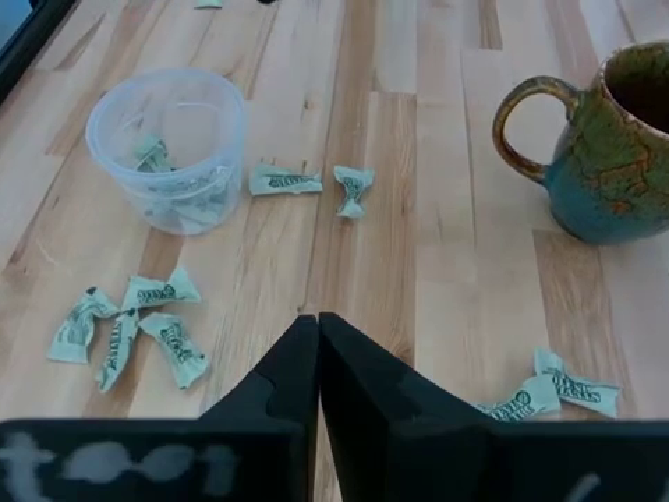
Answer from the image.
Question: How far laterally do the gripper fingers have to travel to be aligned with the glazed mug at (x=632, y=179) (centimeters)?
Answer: right 19.6

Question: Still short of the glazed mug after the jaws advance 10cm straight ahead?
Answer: Yep.

